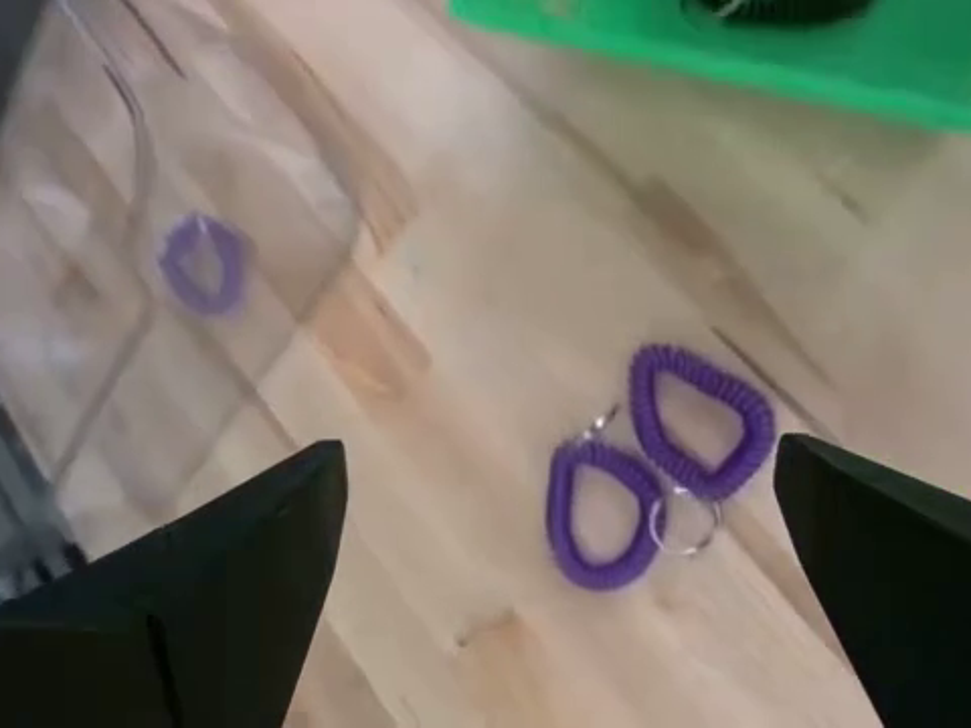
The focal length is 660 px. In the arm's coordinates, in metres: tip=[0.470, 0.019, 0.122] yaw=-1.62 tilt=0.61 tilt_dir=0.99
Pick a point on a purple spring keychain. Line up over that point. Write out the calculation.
Purple spring keychain: at (201, 231)
Going straight down, the gripper lands at: (741, 398)
Error right in the picture ≈ -0.263 m
Error up in the picture ≈ 0.067 m
Picture right, in the arm's axes = (cos(yaw), sin(yaw)) = (cos(-1.62), sin(-1.62)) = (-0.049, -0.999)
Picture up, in the arm's axes = (-sin(yaw), cos(yaw)) = (0.999, -0.049)
Move = error right * picture right + error up * picture up = -0.263 * (-0.049, -0.999) + 0.067 * (0.999, -0.049) = (0.080, 0.259) m
New position = tip + move = (0.470, 0.019) + (0.080, 0.259) = (0.550, 0.278) m
Length of the move = sqrt(0.080^2 + 0.259^2) = 0.271 m
Lined up already (within 0.02 m)? 0.271 >= 0.02, so no
